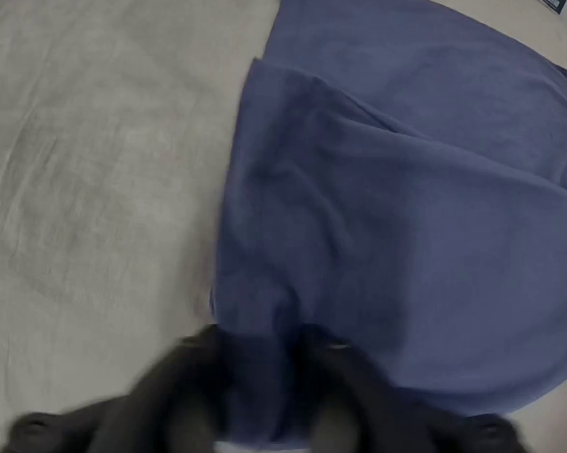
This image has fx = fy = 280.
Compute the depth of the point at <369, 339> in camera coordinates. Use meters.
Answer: 0.117 m
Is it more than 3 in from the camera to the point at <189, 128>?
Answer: yes
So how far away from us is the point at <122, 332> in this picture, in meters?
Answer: 0.107 m
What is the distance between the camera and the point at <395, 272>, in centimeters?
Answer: 12.3 cm
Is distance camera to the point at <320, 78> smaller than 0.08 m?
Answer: no
